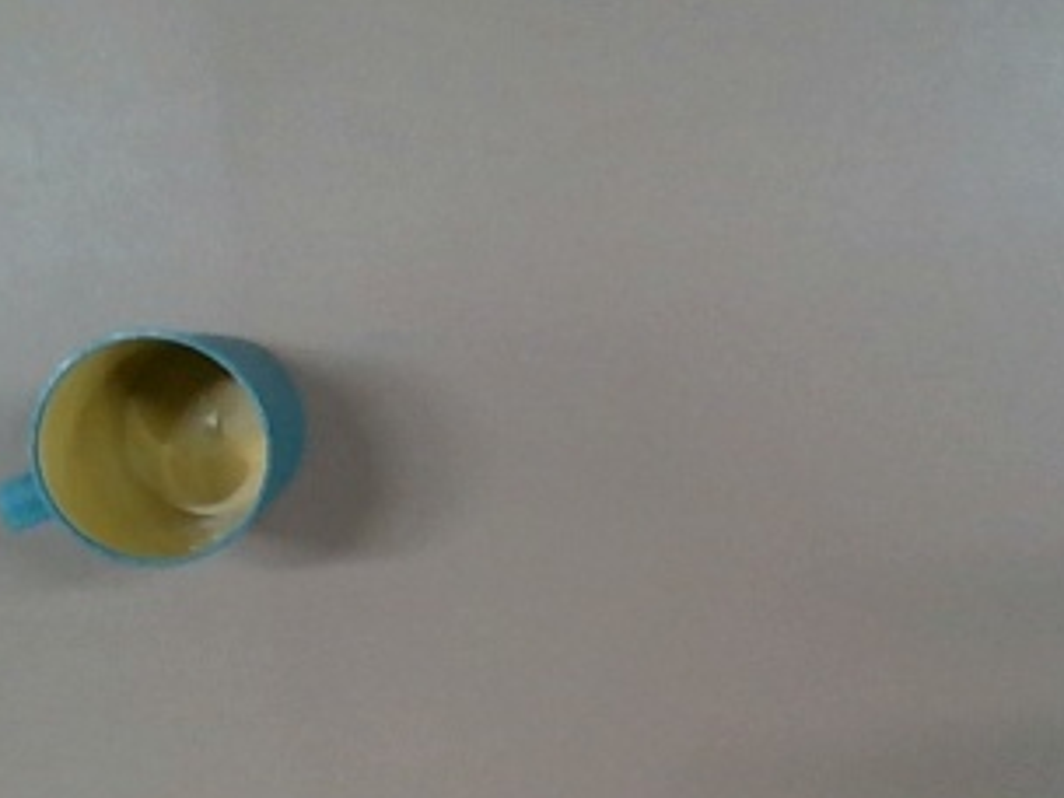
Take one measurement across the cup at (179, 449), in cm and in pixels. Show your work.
True size ≈ 9.6 cm
Endpoints: (38, 408), (290, 481)
Apparent size = √((290 − 38)² + (481 − 408)²) = 262 px
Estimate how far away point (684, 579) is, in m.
0.570
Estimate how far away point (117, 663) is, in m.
0.575
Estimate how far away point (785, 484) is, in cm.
56.3
